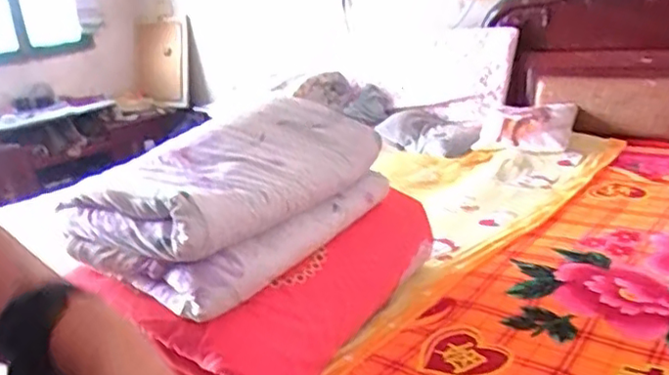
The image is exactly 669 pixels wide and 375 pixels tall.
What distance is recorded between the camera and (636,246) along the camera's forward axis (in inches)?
61.43

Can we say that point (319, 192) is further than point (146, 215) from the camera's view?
Yes

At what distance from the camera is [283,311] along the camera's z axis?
3.523 feet

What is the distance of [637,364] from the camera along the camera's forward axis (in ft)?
3.684

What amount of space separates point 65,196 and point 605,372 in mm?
1011

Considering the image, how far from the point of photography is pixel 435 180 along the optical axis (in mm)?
2279

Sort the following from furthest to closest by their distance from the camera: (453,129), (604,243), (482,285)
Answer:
(453,129) > (604,243) > (482,285)

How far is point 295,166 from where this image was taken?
1.167 meters

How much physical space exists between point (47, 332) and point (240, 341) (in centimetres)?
73.4

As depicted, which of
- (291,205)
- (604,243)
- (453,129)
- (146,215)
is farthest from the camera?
(453,129)

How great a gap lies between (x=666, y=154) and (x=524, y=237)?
92.7 cm

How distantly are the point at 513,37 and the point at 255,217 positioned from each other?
1.971m

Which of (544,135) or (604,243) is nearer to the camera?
(604,243)

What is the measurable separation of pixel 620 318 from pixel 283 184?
2.449 ft

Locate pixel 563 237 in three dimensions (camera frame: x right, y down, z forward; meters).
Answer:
(0.616, 0.135, 1.692)

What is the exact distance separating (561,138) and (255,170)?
161.6 centimetres

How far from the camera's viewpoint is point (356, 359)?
47.31 inches

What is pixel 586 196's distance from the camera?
1984 millimetres

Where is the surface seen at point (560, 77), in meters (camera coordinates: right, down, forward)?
(0.993, -0.482, 2.765)

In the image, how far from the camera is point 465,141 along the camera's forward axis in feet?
8.438

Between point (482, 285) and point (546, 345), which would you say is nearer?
point (546, 345)

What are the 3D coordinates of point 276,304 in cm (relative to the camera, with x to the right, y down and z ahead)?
(-10.0, 20.1, 108.6)

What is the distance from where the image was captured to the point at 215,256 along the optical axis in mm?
1019
